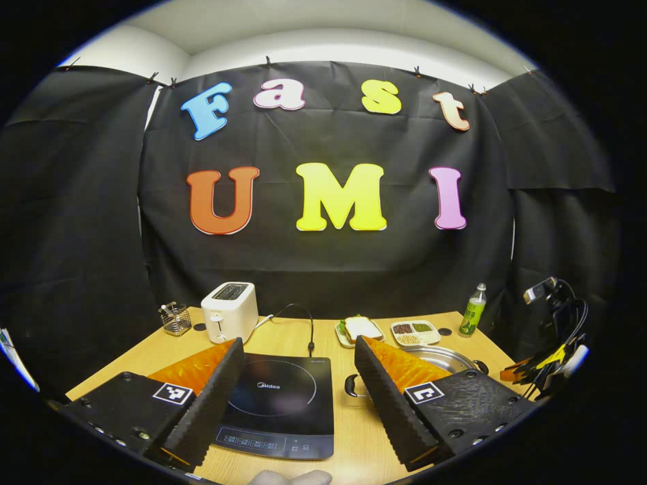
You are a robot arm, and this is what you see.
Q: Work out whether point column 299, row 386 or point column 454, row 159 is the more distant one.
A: Point column 454, row 159, by depth.
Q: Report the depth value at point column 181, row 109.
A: It's 0.666 m away.
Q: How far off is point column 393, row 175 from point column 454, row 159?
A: Roughly 0.329 m.
